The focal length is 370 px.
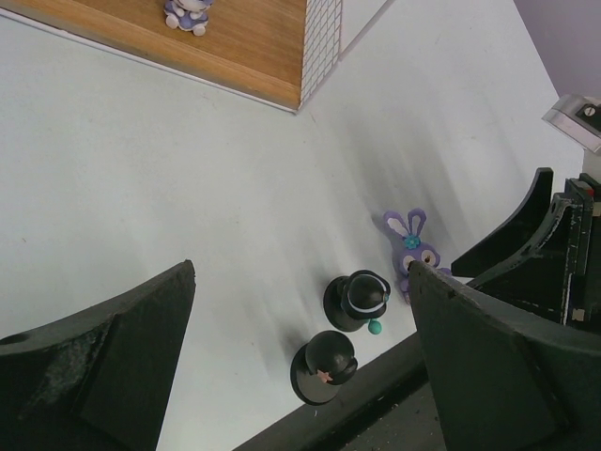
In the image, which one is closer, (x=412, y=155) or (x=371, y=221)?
(x=371, y=221)

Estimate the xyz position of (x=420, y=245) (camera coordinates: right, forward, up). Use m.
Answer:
(0.106, 0.333, -0.016)

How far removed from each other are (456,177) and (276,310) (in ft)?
0.898

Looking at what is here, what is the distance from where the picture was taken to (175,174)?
27.4 centimetres

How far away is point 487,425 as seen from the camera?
0.086 m

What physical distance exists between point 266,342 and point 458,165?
0.309 m

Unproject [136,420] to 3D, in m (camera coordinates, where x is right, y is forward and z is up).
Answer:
(-0.045, 0.099, -0.052)

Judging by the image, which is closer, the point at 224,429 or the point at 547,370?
the point at 547,370

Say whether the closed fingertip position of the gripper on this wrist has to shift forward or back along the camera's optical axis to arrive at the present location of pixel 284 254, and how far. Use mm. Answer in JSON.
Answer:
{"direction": "forward", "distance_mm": 149}

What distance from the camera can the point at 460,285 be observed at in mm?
113

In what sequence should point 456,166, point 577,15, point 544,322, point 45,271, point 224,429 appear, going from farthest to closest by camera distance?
1. point 577,15
2. point 456,166
3. point 224,429
4. point 45,271
5. point 544,322

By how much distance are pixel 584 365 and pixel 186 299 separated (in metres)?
0.123

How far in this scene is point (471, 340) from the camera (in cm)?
9.3

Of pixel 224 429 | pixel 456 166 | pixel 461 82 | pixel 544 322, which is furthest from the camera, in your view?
pixel 461 82

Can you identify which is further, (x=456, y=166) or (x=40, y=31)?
(x=456, y=166)

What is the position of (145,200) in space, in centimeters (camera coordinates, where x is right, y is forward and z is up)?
(-11.2, 25.9, 2.0)

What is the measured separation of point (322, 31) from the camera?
319 millimetres

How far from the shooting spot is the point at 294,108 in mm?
333

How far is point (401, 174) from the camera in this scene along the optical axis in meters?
0.384

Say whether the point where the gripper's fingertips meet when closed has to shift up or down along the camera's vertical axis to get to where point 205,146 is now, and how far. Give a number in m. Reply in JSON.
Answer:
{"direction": "up", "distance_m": 0.083}

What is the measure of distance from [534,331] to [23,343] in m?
0.105

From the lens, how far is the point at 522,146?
50.9cm

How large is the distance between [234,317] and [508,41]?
0.598m

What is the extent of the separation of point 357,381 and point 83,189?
0.828 ft

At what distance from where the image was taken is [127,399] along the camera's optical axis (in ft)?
0.309

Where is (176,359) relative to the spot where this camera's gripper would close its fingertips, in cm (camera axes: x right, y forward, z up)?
(-4.3, -2.0, -2.9)

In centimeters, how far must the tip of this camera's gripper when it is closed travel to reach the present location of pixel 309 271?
15.7
